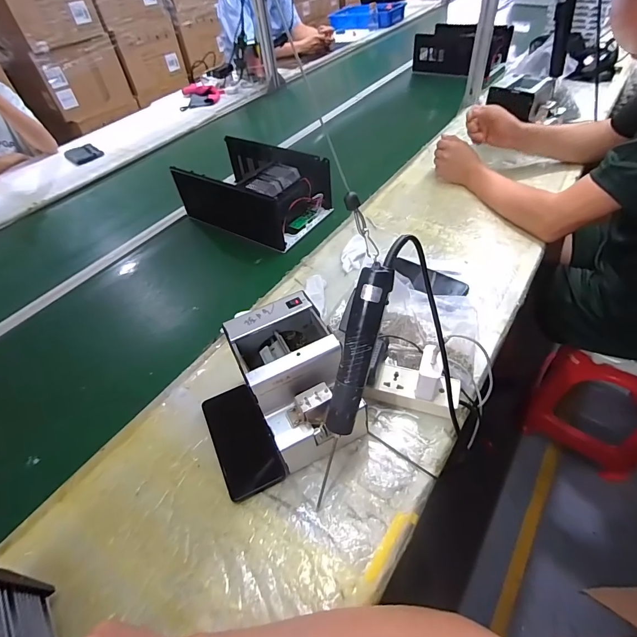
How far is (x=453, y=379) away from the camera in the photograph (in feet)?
1.765

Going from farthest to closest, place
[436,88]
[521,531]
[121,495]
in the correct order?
[436,88] → [521,531] → [121,495]

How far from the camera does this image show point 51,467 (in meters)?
0.922

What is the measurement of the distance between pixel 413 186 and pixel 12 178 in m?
1.278

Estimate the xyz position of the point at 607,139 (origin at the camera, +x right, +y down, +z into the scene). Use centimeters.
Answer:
(70.5, -43.5, 91.6)

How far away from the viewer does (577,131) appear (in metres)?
0.932

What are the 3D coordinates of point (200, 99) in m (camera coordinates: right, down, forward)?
(-0.494, -0.910, 1.568)

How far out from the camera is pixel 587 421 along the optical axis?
1.239 meters

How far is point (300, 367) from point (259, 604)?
0.262 metres

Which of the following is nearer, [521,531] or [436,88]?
[521,531]

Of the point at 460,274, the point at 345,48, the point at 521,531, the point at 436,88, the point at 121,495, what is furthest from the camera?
the point at 345,48

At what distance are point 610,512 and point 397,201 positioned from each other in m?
1.086

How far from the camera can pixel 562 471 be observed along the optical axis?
3.729 feet

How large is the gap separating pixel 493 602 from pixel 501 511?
236 mm

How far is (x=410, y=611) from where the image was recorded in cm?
36.2

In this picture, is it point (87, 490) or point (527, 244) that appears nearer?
point (87, 490)

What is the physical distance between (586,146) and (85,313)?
53.11 inches

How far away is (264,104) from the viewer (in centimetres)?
172.9

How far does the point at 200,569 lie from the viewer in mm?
421

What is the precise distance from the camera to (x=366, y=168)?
1.634 metres

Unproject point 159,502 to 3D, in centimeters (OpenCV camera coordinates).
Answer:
(-20.9, 24.2, 47.4)

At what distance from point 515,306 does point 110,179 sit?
1.331 metres

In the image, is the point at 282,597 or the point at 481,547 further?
the point at 481,547
